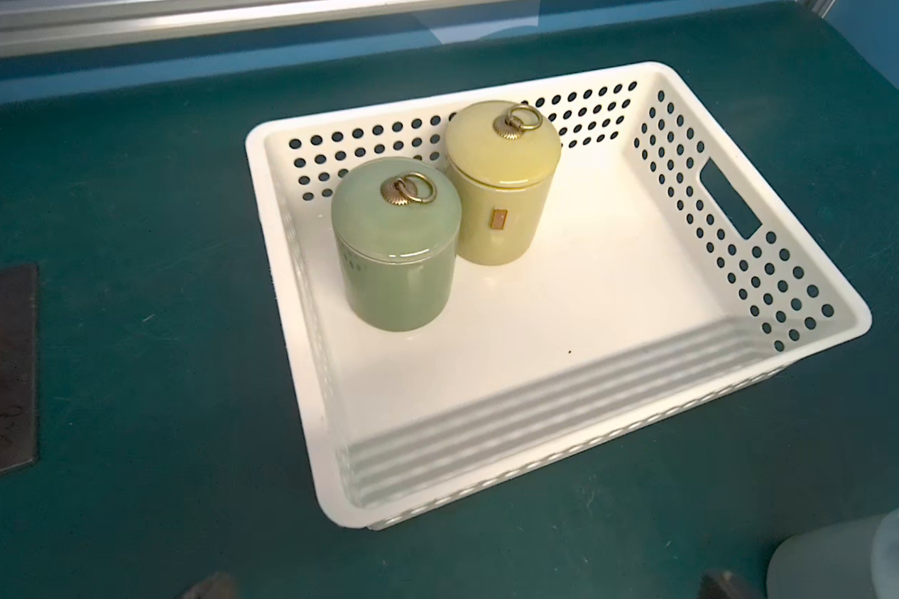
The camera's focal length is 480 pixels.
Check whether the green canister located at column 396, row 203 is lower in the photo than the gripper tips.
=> no
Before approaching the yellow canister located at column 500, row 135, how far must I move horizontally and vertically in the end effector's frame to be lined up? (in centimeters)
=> 2.0 cm to the right, then 4.3 cm up
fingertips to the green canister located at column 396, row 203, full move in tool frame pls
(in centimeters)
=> 4.4 cm to the left, then 1.5 cm up, then 21.5 cm forward
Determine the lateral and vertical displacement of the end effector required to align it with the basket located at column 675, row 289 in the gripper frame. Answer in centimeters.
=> 16.4 cm to the right, then 6.8 cm down
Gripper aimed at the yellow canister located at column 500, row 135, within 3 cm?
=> no
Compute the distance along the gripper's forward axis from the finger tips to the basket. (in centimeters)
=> 28.5 cm
